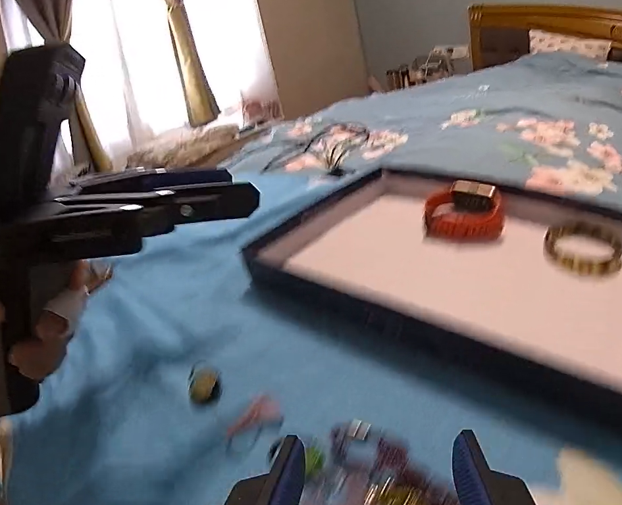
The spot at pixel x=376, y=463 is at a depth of 16.1 cm.
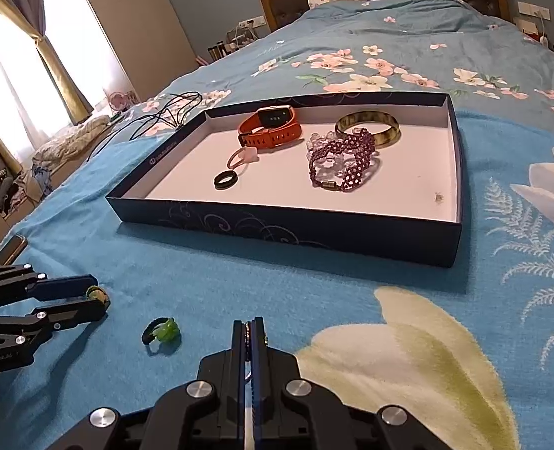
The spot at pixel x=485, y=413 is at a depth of 8.8 cm.
